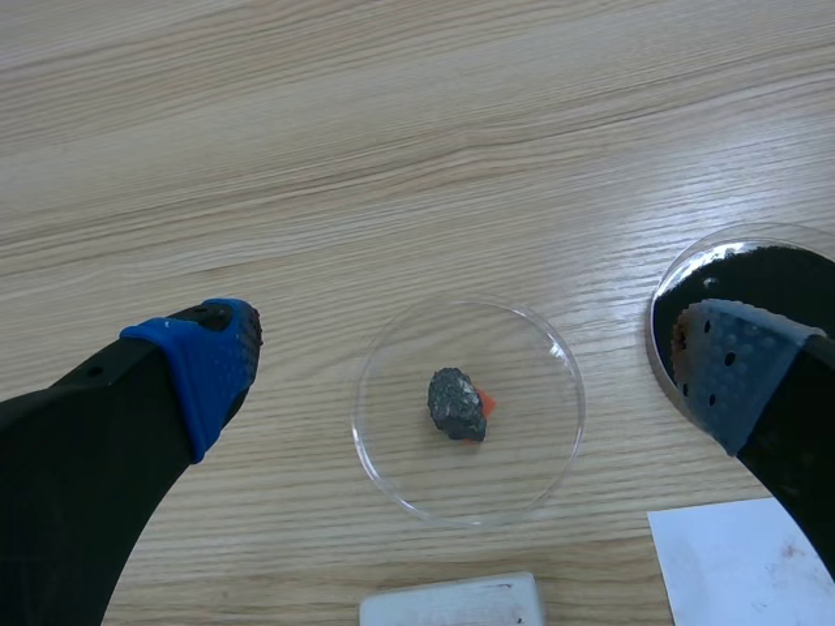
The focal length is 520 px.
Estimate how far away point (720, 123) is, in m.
0.229
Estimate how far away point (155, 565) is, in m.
0.211
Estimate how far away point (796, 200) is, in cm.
21.1
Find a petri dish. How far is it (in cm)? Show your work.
Position in the image: (491, 481)
Edges: (354, 410), (583, 410)
Apparent size = 583 - 354 = 229 px
Physical size ≈ 9.3 cm
Distance from the camera = focal length · physical size / apparent size = 520 · 9.3 / 229 = 21.1 cm
